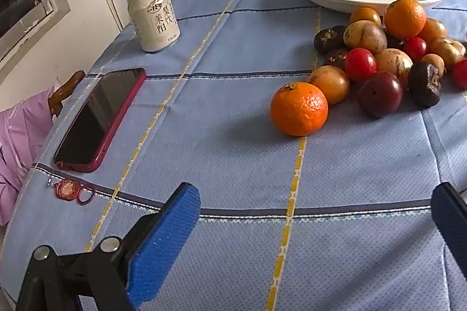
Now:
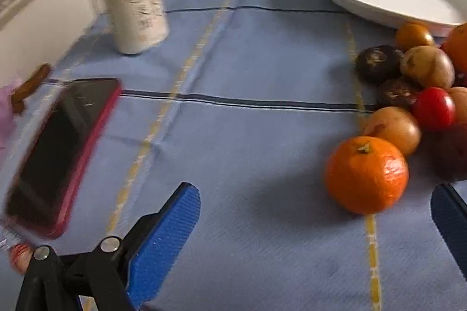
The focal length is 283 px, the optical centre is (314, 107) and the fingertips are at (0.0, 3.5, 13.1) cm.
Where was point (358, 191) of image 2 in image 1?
[286, 116]
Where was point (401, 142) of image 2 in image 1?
[329, 88]
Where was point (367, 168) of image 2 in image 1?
[290, 99]
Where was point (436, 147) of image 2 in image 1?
[359, 92]
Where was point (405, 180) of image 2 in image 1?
[325, 111]
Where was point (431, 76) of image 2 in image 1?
[362, 42]
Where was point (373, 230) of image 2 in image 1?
[303, 147]
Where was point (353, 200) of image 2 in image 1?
[284, 122]
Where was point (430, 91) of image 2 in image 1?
[355, 51]
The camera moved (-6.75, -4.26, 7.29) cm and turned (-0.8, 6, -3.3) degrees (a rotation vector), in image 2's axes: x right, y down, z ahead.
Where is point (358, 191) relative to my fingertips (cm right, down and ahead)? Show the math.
In image 1: (286, 116)
Lens distortion: small
With the camera's turn undone = (286, 116) rotated by (0.8, -6, 3.3) degrees = (255, 110)
Shift in x = 255 - 358 = -103 px
Pixels from centre = 255 - 314 = -59 px
Depth = (focal length * move right - pixels from centre * move ahead) / shift = (283 * (-6.75) - (-59) * 7.29) / (-103) = (-1910.25 - (-430.11)) / (-103) = -1480.14 / (-103) = 14.4 cm
Right of the camera = (x - centre x) * depth / focal length = (358 - 314) * 14.4 / 283 = 2.2 cm
Down from the camera = (y - centre y) * depth / focal length = (191 - 107) * 14.4 / 283 = 4.3 cm
From the fingertips = (right, down, depth) - fingertips = (2.2, 4.3, 14.4) - (0.0, 3.5, 13.1) = (2.2, 0.8, 1.3) cm
Between the fingers? maybe
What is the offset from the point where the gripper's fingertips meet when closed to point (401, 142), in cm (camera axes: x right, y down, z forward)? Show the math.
In image 1: (329, 88)
Lens distortion: small
With the camera's turn undone = (329, 88) rotated by (0.8, -6, 3.3) degrees = (301, 84)
Shift in x = 301 - 401 = -100 px
Pixels from centre = 301 - 314 = -13 px
Depth = (focal length * move right - pixels from centre * move ahead) / shift = (283 * (-6.75) - (-13) * 7.29) / (-100) = (-1910.25 - (-94.77)) / (-100) = -1815.48 / (-100) = 18.2 cm
Right of the camera ≈ 5.8 cm
Down from the camera ≈ 2.3 cm
From the fingertips = (right, down, depth) - fingertips = (5.8, 2.3, 18.2) - (0.0, 3.5, 13.1) = (5.8, -1.2, 5.1) cm
Between the fingers? no
